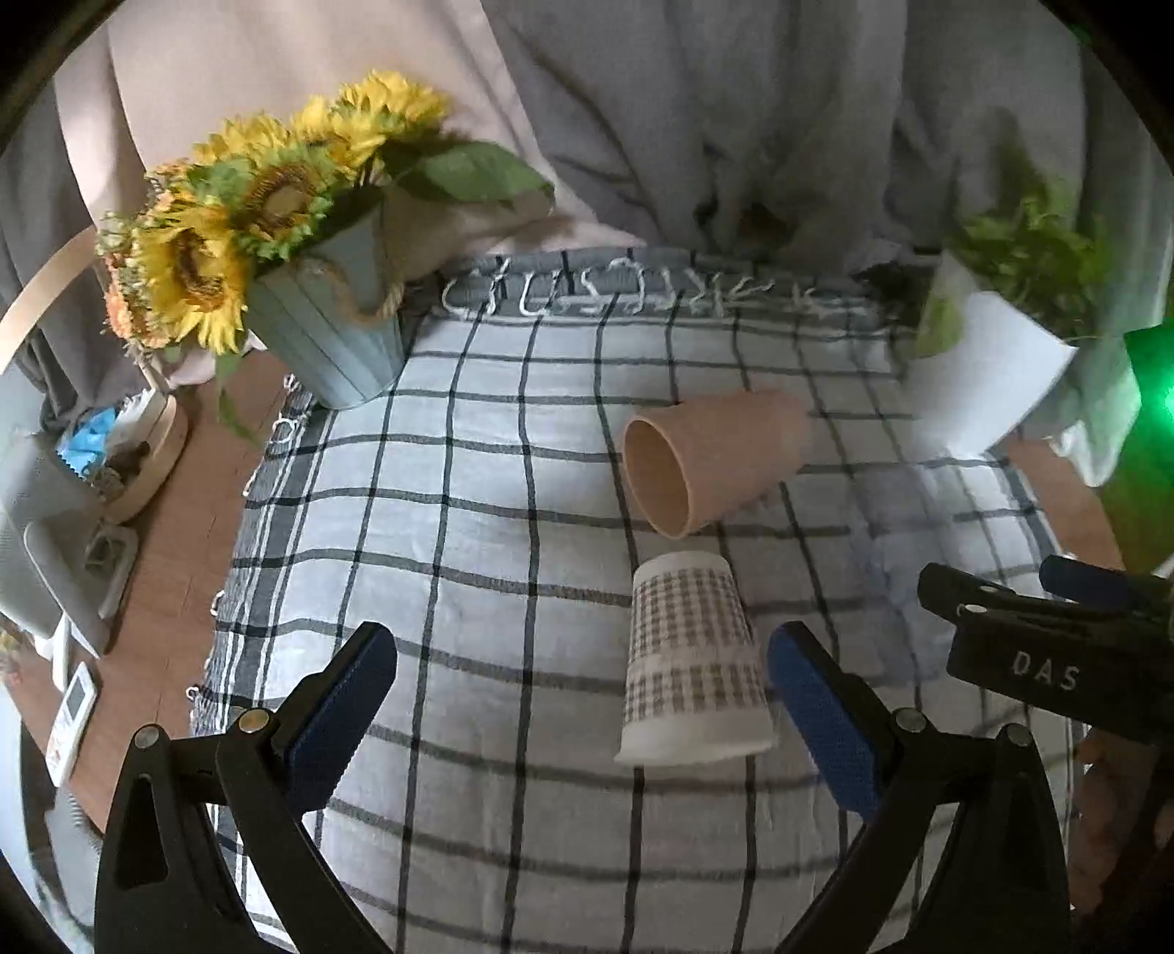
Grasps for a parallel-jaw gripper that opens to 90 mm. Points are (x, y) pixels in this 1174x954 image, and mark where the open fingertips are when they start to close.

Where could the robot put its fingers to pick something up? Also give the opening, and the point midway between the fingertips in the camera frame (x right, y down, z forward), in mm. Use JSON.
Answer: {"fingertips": [[603, 661], [775, 652]], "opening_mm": 83, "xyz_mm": [52, 75, 197]}

